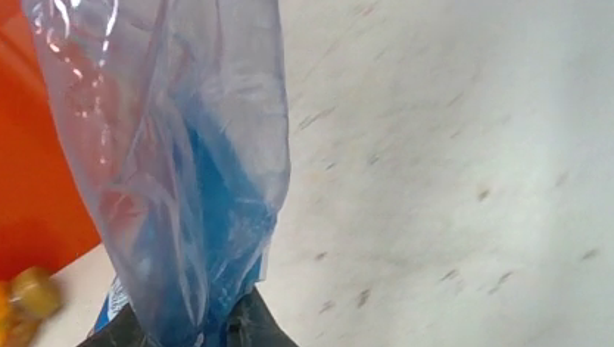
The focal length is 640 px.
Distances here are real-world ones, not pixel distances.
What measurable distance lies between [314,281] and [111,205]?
33.0cm

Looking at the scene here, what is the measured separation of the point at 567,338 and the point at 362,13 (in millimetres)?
305

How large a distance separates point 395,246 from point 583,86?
0.149 metres

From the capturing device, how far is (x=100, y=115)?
0.089 meters

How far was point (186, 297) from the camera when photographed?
0.100 m

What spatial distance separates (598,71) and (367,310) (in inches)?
7.95

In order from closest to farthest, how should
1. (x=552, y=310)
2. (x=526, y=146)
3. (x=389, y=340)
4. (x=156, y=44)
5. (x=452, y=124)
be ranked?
(x=156, y=44) < (x=552, y=310) < (x=389, y=340) < (x=526, y=146) < (x=452, y=124)

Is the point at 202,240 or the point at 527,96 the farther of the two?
the point at 527,96

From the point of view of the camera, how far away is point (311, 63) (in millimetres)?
529

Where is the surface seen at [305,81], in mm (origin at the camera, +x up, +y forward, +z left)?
(73, 520, 3)

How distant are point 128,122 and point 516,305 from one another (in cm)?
30.8

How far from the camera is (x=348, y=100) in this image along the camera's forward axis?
0.487 metres

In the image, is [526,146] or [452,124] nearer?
[526,146]

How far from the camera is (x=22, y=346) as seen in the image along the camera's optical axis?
0.481m

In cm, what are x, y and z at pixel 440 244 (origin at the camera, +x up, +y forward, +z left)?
(-4.3, 39.2, -7.9)

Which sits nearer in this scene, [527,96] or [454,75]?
[527,96]

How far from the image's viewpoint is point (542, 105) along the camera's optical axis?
417mm

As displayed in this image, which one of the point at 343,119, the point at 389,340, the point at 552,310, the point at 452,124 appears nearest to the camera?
the point at 552,310

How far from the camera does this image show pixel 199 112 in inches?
3.93

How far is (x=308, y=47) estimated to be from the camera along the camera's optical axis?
54.1cm

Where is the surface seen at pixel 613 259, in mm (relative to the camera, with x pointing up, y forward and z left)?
(-45, 348, -157)

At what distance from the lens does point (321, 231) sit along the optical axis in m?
0.433

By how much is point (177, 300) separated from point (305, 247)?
33.4cm
